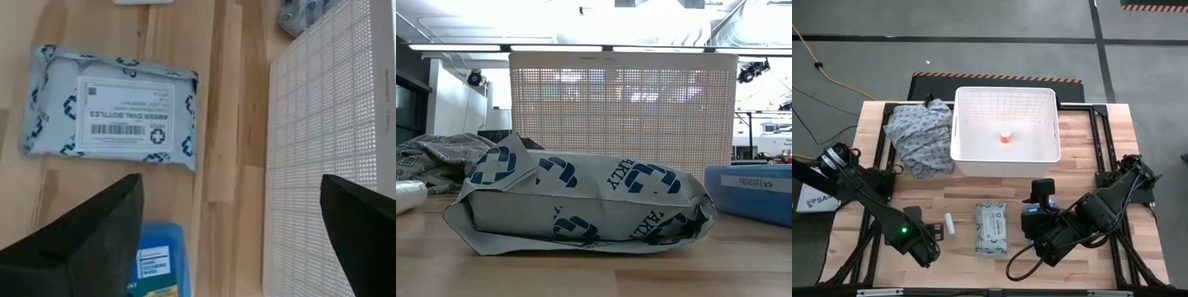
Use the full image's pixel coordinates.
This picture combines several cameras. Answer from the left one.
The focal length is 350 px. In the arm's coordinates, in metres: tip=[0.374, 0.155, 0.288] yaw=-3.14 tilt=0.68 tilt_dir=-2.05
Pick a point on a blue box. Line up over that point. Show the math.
Blue box: pixel (159, 281)
Going straight down, the gripper lands at: (120, 202)
Gap right in the picture ~ 0.039 m
Gap up in the picture ~ -0.077 m
Picture right, in the arm's axes = (cos(yaw), sin(yaw)) = (cos(-3.14), sin(-3.14)) = (-1.000, -0.002)
Picture up, in the arm's axes = (-sin(yaw), cos(yaw)) = (0.002, -1.000)
Move = gap right * picture right + gap up * picture up = 0.039 * (-1.000, -0.002) + (-0.077) * (0.002, -1.000) = (-0.039, 0.077) m
Goal = tip + move = (0.374, 0.155) + (-0.039, 0.077) = (0.335, 0.232) m
Distance to move = sqrt((-0.039)**2 + 0.077**2) = 0.086 m
Already lined up (within 0.02 m)? 0.086 >= 0.02, so no
